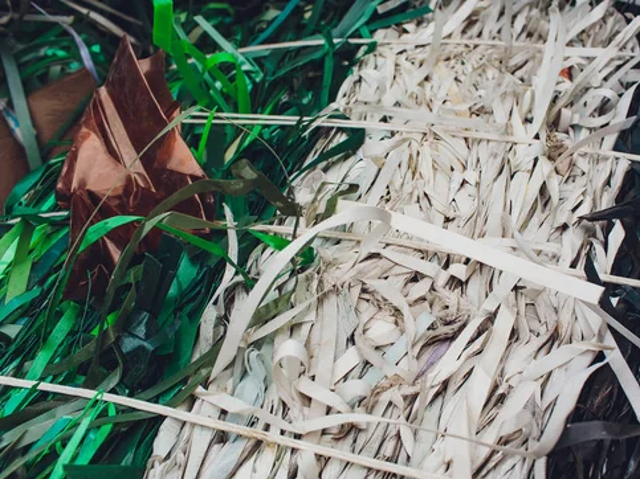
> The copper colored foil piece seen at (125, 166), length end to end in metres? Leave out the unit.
0.225
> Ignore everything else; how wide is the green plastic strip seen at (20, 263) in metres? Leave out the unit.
0.016
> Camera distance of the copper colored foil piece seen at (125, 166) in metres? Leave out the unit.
0.839
